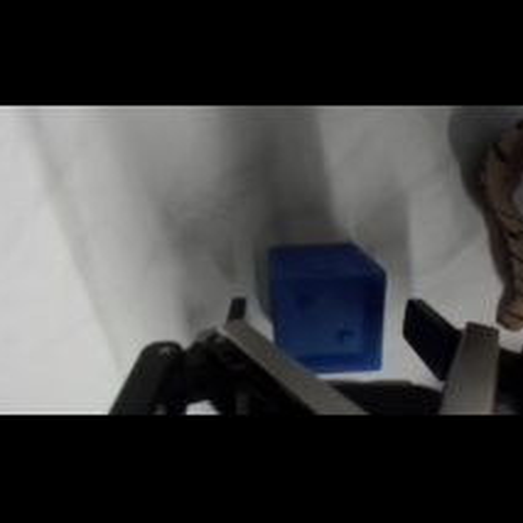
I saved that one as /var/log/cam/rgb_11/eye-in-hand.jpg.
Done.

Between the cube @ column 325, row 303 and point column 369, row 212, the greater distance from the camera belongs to point column 369, row 212.
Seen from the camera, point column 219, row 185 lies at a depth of 177 millimetres.
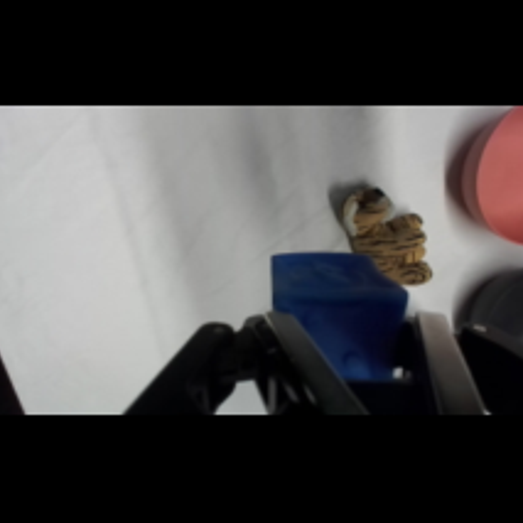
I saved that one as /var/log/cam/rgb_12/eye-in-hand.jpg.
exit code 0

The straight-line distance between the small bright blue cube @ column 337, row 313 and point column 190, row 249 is 316 millimetres.
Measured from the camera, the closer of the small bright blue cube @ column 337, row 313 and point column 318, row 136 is the small bright blue cube @ column 337, row 313.
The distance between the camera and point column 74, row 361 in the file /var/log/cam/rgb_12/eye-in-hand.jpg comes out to 435 millimetres.
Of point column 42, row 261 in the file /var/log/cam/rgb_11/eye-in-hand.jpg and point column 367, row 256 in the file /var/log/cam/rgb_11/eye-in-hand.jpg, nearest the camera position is point column 367, row 256 in the file /var/log/cam/rgb_11/eye-in-hand.jpg.
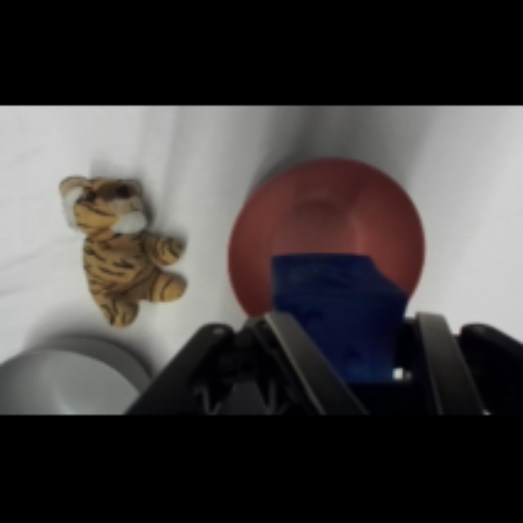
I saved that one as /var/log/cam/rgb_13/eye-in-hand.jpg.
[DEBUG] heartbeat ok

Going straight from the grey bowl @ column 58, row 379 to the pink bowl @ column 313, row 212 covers 349 millimetres.
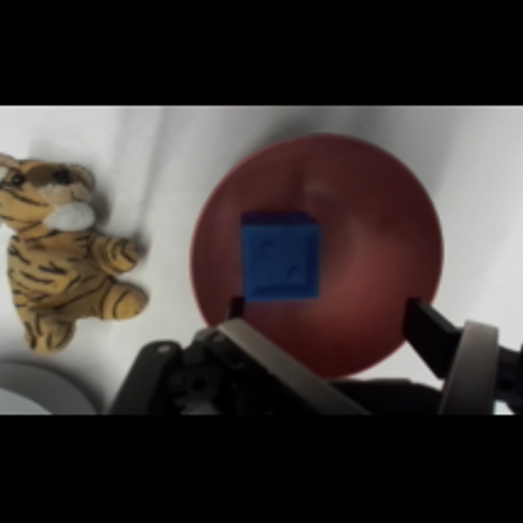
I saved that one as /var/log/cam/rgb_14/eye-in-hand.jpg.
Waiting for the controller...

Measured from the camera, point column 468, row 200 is 261 millimetres away.
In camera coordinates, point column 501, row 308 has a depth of 283 millimetres.
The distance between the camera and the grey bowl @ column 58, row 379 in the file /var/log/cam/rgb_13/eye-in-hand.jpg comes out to 349 millimetres.
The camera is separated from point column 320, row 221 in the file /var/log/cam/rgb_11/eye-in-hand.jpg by 184 millimetres.
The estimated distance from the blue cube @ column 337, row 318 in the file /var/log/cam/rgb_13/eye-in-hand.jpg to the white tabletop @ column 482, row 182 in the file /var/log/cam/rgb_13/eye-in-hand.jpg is 296 millimetres.
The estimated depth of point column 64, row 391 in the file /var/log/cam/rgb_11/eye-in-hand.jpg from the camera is 215 millimetres.
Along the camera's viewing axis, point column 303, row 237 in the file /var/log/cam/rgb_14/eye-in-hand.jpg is 198 millimetres out.
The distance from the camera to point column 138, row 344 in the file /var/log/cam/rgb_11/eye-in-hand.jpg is 206 millimetres.
